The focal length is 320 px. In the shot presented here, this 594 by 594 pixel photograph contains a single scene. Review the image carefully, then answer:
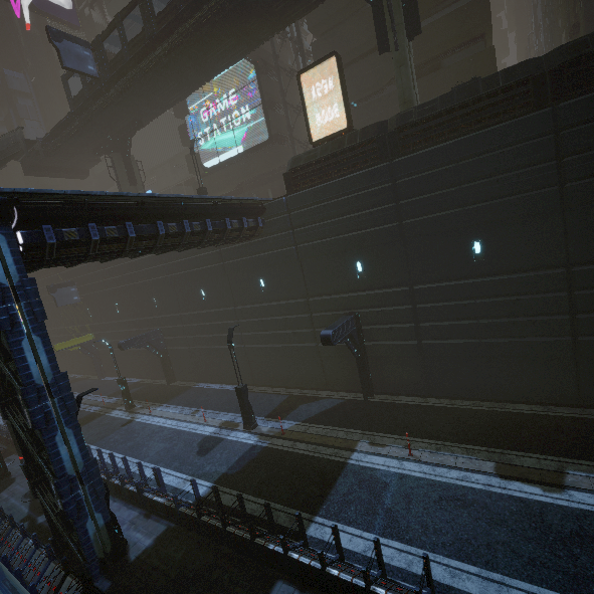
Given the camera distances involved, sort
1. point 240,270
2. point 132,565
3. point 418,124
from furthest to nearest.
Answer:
point 240,270 → point 418,124 → point 132,565

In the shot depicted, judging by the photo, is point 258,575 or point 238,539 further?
point 238,539

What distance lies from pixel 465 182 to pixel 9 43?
82.2m

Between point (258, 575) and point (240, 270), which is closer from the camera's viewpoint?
point (258, 575)

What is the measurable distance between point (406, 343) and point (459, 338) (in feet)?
8.18

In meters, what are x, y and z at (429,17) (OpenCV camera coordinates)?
(9.27, -19.54, 22.89)

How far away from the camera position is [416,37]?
2240cm

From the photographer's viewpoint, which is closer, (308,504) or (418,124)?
(308,504)

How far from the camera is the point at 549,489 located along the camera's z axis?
9.98 meters

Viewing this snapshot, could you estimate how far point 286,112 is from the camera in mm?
29163

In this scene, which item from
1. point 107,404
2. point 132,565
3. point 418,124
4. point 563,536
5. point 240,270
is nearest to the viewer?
point 563,536

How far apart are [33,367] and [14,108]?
69652 mm

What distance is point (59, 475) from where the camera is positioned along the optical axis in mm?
9494

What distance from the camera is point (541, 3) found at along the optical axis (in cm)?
3197

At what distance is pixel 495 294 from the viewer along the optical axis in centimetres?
1408

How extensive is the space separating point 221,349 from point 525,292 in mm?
18892

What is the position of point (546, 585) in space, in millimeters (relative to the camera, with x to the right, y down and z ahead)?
(5849, 6781, 7506)

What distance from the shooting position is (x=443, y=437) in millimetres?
13397

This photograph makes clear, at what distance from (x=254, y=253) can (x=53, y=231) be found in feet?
37.6

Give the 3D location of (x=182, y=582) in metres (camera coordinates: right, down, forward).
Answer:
(-3.42, 8.51, 9.42)

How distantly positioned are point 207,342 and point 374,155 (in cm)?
1732

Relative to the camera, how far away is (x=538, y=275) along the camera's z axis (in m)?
13.1

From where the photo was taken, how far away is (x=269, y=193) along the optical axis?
31192 millimetres
